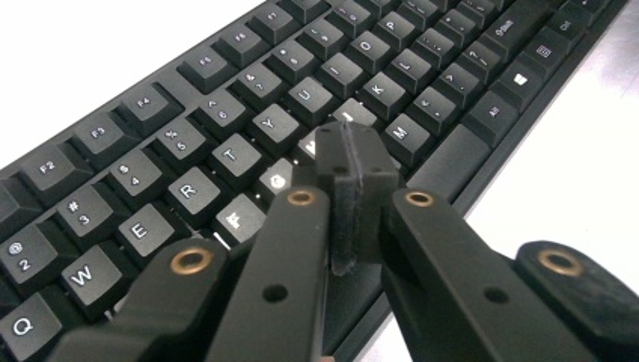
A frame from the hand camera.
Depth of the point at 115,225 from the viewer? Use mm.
105
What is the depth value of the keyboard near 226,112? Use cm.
12.2
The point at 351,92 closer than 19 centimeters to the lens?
yes
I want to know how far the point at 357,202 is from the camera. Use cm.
8.3
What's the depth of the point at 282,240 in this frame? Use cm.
6.4
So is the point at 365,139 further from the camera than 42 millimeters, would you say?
yes
